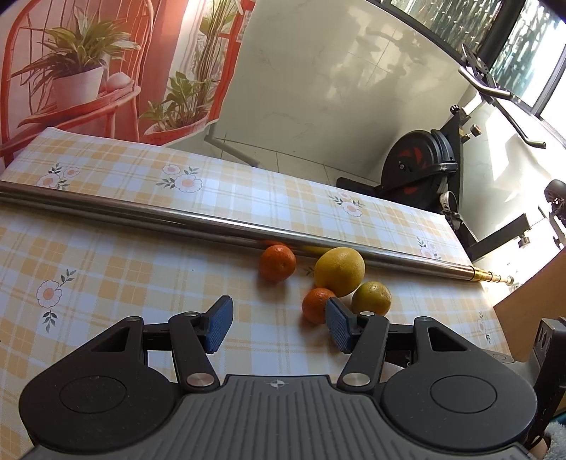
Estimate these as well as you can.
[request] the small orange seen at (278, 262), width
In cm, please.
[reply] About 3.8 centimeters.
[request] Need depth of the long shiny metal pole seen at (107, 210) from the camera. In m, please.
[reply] 0.244 meters.
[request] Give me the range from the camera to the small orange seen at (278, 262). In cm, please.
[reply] Roughly 27.3 centimeters from the viewpoint.
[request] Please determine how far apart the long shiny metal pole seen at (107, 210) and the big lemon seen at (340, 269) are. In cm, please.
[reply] About 26.1 centimeters apart.
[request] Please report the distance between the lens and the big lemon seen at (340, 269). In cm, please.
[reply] Its depth is about 27.1 centimeters.
